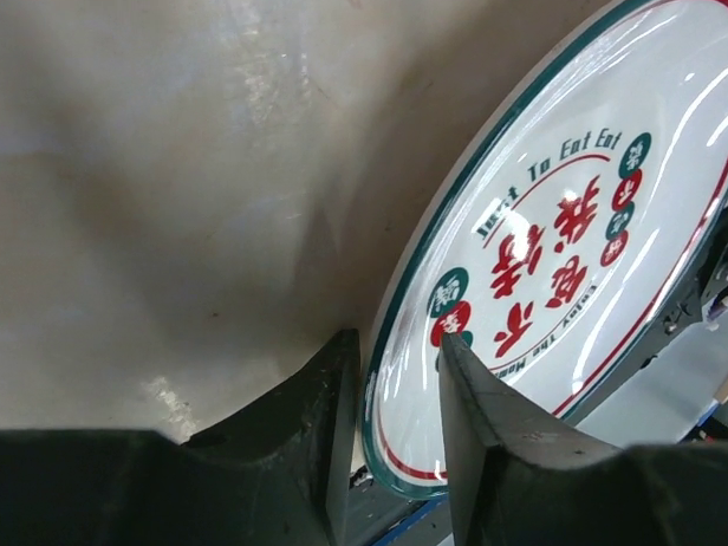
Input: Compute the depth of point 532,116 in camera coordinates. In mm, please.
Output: 124 mm
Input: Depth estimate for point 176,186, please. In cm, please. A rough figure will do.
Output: 10 cm
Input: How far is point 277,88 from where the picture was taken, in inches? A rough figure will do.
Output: 4 in
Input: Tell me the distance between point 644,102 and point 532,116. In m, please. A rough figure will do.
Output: 0.07 m
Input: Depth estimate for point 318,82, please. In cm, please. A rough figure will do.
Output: 10 cm
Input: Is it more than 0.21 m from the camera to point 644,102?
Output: Nope
